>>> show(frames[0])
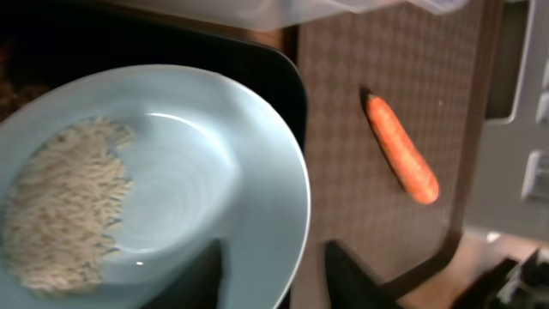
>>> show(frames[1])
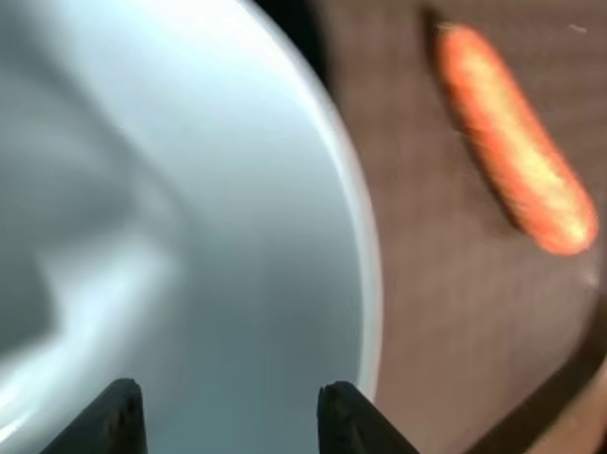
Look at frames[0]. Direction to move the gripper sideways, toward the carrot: right.
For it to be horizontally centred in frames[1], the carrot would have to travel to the left.
